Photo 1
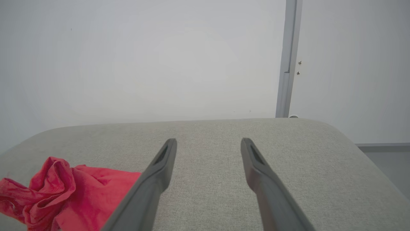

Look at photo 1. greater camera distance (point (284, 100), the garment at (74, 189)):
point (284, 100)
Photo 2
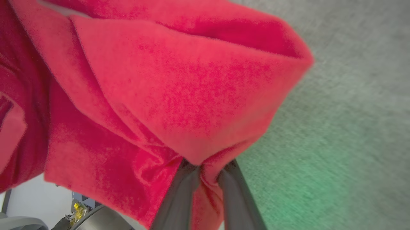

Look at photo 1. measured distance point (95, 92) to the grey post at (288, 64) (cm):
81.8
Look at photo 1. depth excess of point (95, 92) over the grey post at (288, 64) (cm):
9.0
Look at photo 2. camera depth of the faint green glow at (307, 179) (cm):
8.8
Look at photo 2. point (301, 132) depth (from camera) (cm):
8.6
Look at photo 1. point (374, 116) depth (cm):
64.1
